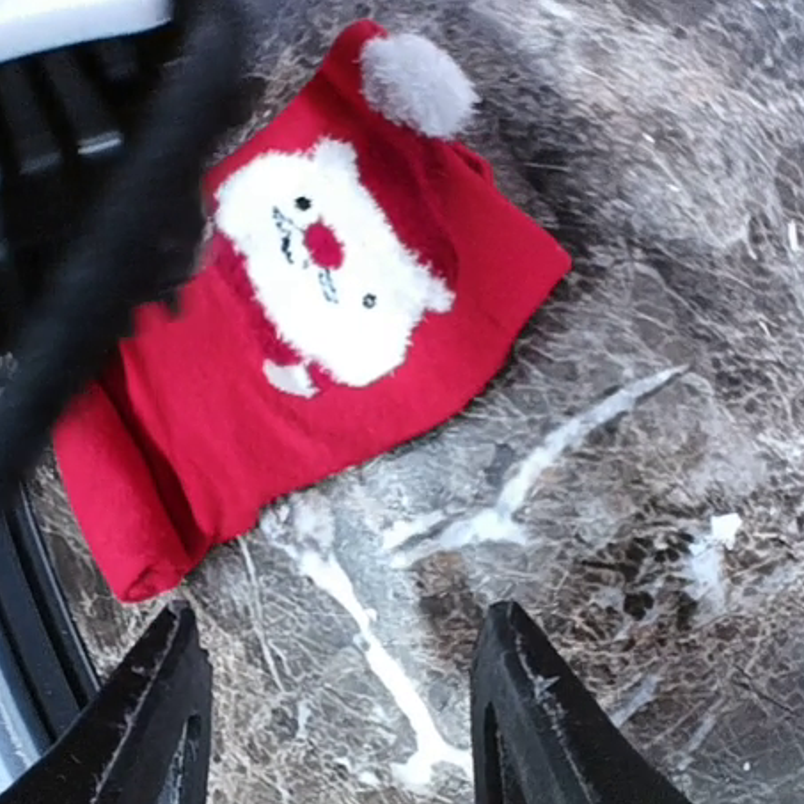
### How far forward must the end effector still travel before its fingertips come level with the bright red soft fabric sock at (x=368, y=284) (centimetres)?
6.9

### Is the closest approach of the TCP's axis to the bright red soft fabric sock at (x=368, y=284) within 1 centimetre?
No.

